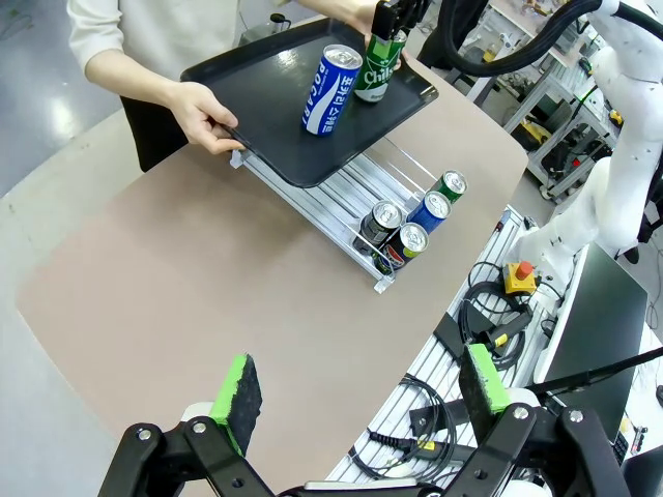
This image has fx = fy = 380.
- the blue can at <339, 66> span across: 2.1 in
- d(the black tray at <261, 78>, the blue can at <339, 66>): 8.0 in
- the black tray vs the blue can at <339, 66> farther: the black tray
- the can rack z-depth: 28.3 in
